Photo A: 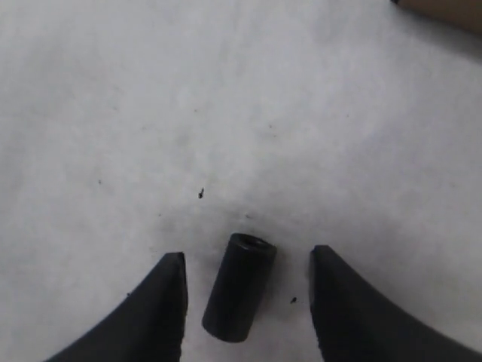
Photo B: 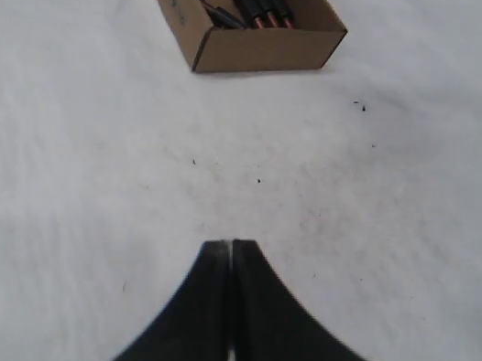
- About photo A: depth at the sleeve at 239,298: 5.1 in.
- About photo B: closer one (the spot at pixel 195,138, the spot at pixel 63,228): The spot at pixel 63,228.
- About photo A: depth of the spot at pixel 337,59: 5.4 in.
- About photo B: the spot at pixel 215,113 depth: 14.2 in.
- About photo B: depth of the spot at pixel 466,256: 14.8 in.
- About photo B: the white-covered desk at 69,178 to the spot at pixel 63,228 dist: 1.4 in.
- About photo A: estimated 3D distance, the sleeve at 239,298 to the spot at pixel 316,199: 1.8 in.
